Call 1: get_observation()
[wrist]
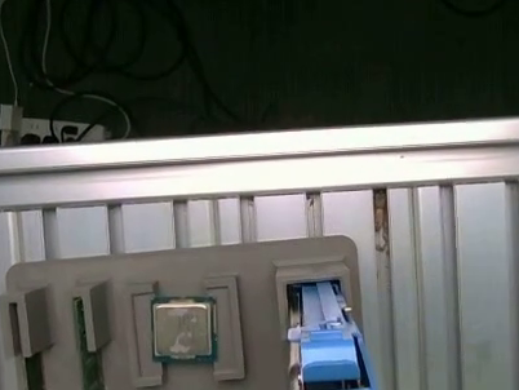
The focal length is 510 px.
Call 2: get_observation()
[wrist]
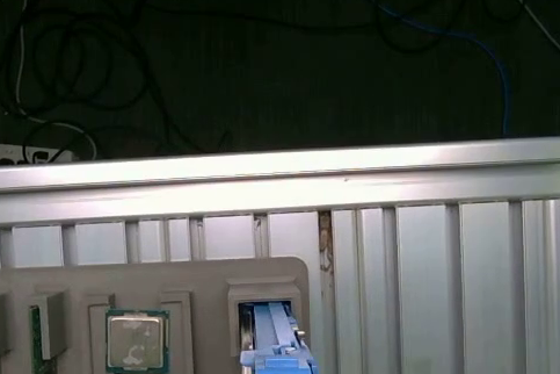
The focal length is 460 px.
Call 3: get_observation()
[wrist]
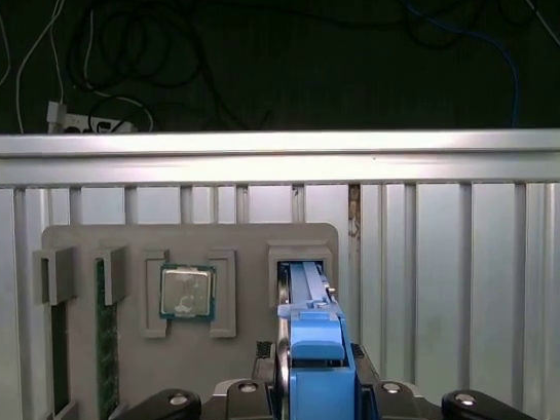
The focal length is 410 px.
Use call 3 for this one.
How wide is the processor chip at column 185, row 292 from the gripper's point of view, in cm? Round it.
4 centimetres
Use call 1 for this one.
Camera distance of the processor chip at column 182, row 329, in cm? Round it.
29 centimetres
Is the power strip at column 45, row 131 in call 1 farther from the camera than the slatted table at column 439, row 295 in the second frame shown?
yes
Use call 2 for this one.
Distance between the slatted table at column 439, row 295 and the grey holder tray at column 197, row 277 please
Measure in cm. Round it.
15 centimetres
